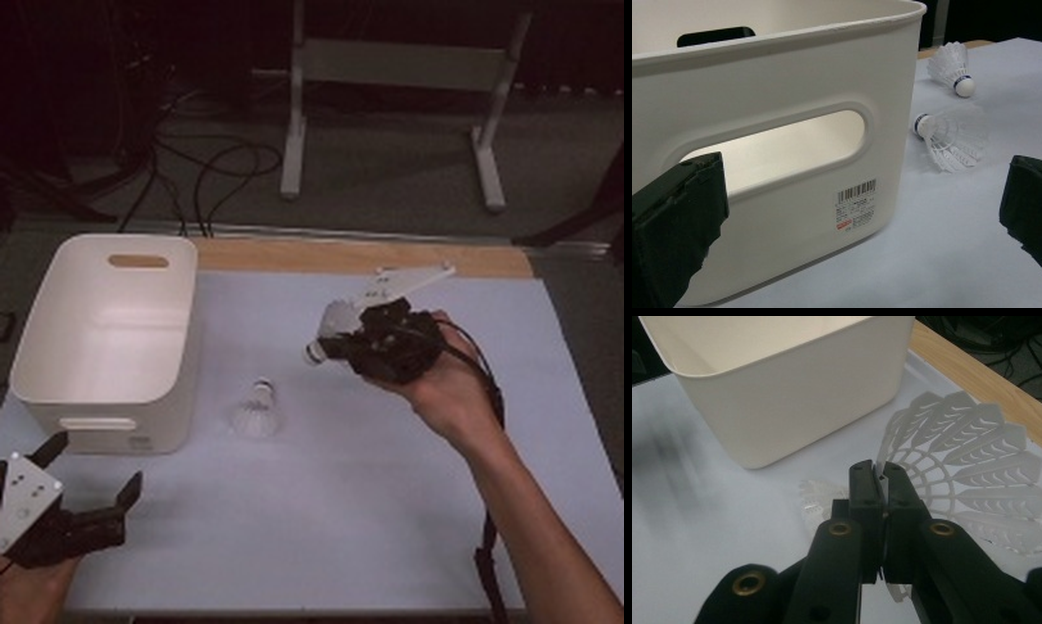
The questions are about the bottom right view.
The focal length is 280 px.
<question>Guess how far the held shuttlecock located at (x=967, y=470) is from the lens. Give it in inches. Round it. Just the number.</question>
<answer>6</answer>
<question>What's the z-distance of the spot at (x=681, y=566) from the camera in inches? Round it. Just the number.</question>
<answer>11</answer>
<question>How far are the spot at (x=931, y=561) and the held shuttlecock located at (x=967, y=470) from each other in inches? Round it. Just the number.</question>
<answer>4</answer>
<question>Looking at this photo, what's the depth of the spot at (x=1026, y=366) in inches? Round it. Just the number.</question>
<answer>55</answer>
